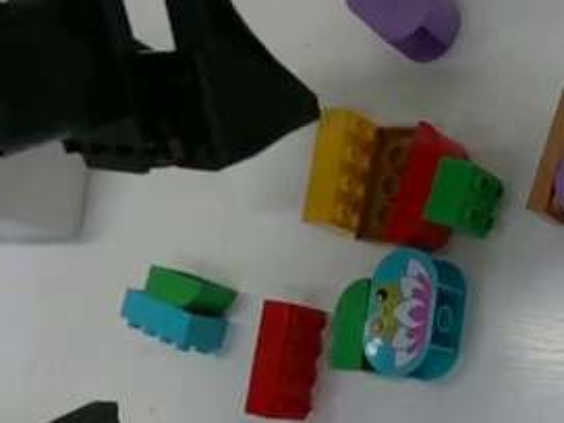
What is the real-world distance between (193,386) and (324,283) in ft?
0.38

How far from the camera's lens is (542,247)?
380mm

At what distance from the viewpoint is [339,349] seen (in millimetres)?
407

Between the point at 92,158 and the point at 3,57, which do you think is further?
the point at 92,158

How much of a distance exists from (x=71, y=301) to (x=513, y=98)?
1.183ft

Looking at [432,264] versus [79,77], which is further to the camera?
[432,264]

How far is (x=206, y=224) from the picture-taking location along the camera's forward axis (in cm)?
53.7

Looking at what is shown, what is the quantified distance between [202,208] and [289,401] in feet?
0.53

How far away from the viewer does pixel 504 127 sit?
40.9cm

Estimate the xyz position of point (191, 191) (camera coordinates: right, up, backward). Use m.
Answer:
(-0.058, 0.011, -0.553)

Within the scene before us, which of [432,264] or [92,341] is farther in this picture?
[92,341]

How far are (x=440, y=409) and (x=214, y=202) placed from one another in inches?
8.41

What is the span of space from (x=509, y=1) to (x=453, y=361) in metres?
0.19

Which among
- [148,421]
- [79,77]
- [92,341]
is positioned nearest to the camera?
[79,77]

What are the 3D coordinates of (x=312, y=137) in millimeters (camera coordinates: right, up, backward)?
(19, 42, -493)

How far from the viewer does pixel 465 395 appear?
388 millimetres

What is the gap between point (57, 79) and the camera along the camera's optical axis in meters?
0.33

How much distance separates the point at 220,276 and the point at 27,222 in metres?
0.16

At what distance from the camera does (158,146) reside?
356 millimetres

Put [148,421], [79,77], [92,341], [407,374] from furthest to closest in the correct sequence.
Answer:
[92,341]
[148,421]
[407,374]
[79,77]

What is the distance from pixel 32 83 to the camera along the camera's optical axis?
32.5 cm

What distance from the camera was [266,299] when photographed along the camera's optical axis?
1.606ft

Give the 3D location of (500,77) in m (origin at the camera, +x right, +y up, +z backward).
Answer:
(0.112, 0.068, -0.418)
